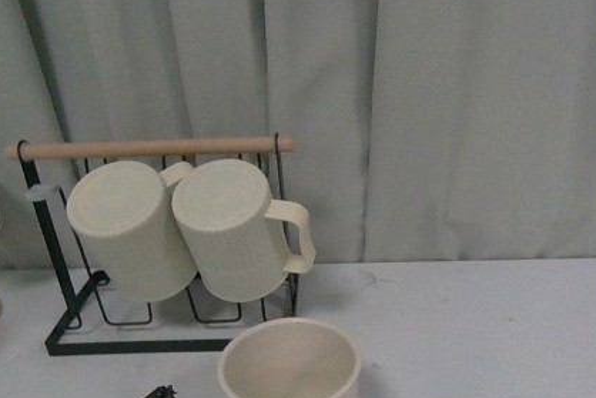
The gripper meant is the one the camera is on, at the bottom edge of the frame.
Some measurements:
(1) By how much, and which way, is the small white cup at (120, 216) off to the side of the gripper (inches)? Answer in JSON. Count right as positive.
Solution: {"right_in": -6.6}
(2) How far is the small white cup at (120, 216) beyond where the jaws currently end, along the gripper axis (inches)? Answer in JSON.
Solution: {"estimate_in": 11.8}
